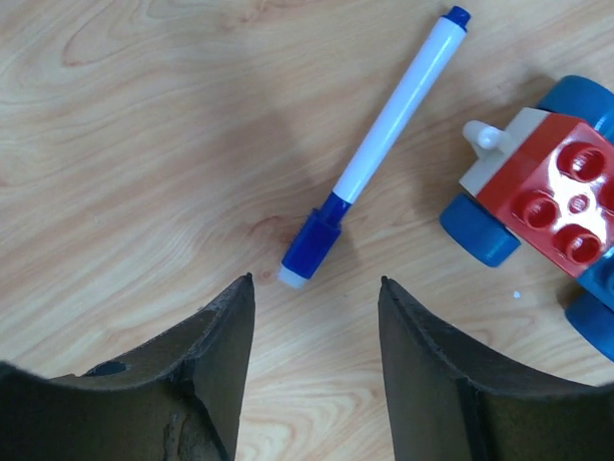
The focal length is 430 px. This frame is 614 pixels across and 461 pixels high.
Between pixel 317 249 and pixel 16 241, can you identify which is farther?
pixel 16 241

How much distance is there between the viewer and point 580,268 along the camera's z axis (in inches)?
4.61

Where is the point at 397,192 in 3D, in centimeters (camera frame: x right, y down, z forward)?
(3.4, -1.4, 16.2)

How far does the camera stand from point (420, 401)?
0.086 metres

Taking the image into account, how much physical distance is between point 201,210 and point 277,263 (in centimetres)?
3.6

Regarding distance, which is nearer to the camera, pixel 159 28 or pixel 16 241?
pixel 159 28

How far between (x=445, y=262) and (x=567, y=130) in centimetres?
7.3

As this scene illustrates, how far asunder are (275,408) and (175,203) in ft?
0.341

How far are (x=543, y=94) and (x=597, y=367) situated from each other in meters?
0.118

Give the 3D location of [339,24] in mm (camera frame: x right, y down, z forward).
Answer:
(11, -69, 145)

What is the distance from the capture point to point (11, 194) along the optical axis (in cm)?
17.6

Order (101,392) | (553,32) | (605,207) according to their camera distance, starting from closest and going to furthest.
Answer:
(101,392) < (605,207) < (553,32)

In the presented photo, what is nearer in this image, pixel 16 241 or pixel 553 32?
pixel 553 32

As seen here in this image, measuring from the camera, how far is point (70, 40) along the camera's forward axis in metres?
0.154

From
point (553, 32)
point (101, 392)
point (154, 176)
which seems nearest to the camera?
point (101, 392)

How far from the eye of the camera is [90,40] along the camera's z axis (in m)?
0.154

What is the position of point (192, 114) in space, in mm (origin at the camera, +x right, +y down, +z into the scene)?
(-41, -42, 159)

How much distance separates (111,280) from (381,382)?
12.5 cm

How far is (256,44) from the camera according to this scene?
149 mm

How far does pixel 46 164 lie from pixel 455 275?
6.53 inches

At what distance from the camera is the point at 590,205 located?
11.0 centimetres

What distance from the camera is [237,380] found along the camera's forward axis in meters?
0.115

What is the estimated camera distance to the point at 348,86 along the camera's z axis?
151 mm
